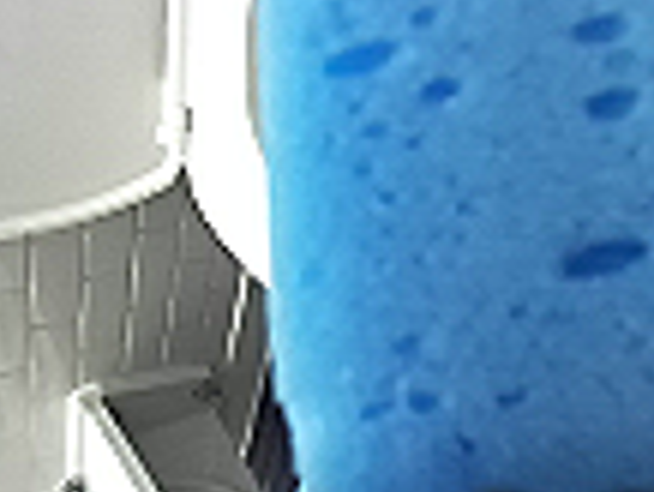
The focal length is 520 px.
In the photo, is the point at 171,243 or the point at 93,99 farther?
the point at 171,243

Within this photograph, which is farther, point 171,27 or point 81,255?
point 81,255

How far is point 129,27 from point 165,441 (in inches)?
34.72

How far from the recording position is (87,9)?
17.18 inches

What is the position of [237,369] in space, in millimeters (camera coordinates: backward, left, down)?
(-1222, 209, 287)

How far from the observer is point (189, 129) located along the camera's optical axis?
1.591ft

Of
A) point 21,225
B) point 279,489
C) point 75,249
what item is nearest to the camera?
point 21,225

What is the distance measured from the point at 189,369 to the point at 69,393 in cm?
24.2

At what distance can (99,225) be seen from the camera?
2.748 ft

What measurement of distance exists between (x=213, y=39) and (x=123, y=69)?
0.086 metres

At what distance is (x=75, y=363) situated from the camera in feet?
3.050

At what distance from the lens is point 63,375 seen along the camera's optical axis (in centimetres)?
92.4

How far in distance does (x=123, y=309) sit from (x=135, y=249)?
12.1 centimetres

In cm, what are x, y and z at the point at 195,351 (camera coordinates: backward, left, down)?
(-111.4, 28.0, 22.3)

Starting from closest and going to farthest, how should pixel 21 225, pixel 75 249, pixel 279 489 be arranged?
1. pixel 21 225
2. pixel 75 249
3. pixel 279 489

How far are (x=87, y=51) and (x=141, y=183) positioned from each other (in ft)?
0.389

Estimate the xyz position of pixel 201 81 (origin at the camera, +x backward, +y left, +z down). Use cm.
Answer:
(-46.2, 11.0, -14.5)

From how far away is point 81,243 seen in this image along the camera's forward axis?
0.833 metres

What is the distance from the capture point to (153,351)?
1.037m

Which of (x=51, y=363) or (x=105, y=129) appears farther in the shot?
(x=51, y=363)

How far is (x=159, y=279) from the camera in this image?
96.7cm

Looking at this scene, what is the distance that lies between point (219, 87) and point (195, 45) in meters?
0.049

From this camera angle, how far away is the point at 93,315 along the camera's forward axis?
2.985 feet
